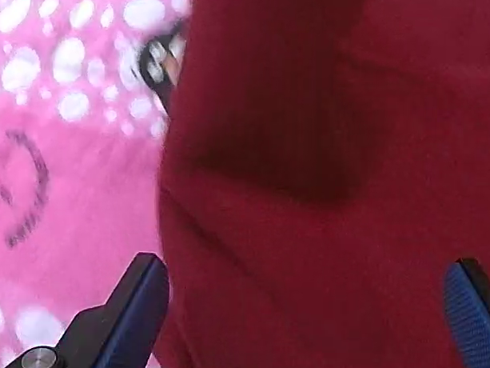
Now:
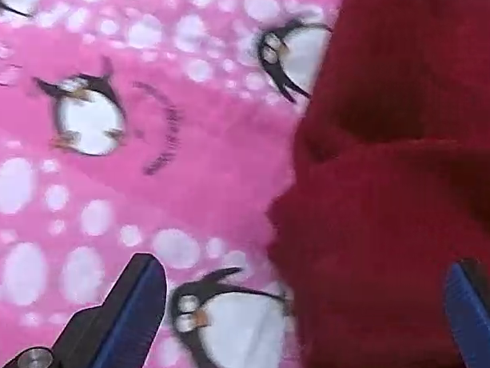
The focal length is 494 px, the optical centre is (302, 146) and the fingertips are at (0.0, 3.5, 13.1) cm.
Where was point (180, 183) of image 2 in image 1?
[45, 250]
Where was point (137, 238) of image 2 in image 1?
out of view
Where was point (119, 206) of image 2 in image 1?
out of view
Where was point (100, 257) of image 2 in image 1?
out of view
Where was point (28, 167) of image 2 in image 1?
out of view
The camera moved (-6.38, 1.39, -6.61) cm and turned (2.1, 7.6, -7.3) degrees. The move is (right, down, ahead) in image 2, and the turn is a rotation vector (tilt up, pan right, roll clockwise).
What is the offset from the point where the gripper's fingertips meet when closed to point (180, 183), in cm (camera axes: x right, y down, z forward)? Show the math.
In image 1: (45, 250)
Lens distortion: too large to triangulate
Depth ≈ 20.8 cm
Right of the camera ≈ -5.3 cm
Down from the camera ≈ 1.6 cm
From the fingertips = (right, down, depth) - fingertips = (-5.3, 1.6, 20.8) - (0.0, 3.5, 13.1) = (-5.3, -1.9, 7.7) cm
Between the fingers? no
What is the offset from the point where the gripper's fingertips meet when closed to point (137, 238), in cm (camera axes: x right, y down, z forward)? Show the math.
In image 1: out of view, so can't triangulate
Depth ≈ 18.9 cm
Right of the camera ≈ -6.7 cm
Down from the camera ≈ 3.7 cm
From the fingertips = (right, down, depth) - fingertips = (-6.7, 3.7, 18.9) - (0.0, 3.5, 13.1) = (-6.7, 0.2, 5.8) cm
Between the fingers? no
